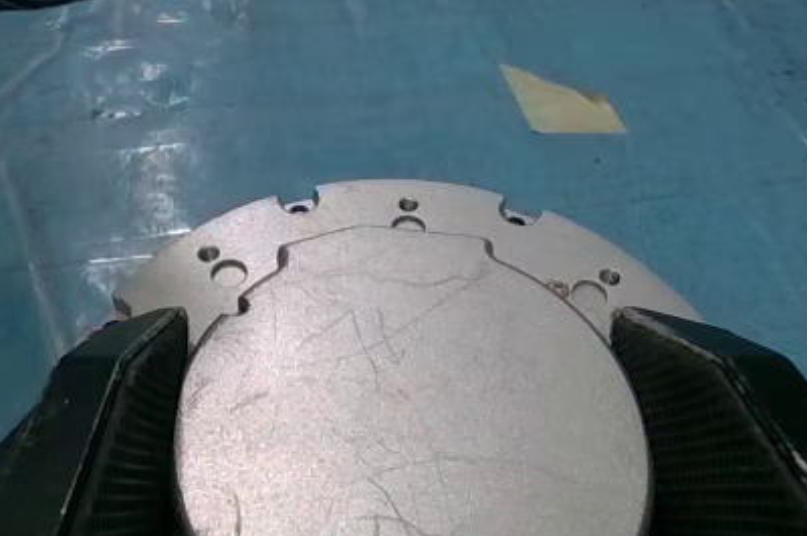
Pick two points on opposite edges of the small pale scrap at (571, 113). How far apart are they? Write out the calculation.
Actual size ≈ 2.9 cm
Edge pixels: (514, 95), (624, 130)
Apparent size = √((624 − 514)² + (130 − 95)²) = 115 px
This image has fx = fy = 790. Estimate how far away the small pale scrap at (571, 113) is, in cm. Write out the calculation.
Distance = focal length × actual size ÷ apparent size = 790 × 2.9 ÷ 115 = 19.9 cm
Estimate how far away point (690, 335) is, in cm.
8.6
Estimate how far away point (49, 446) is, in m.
0.069
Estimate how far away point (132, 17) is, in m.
0.218
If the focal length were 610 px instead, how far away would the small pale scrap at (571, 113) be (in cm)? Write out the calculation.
Distance = focal length × actual size ÷ apparent size = 610 × 2.9 ÷ 115 = 15.4 cm
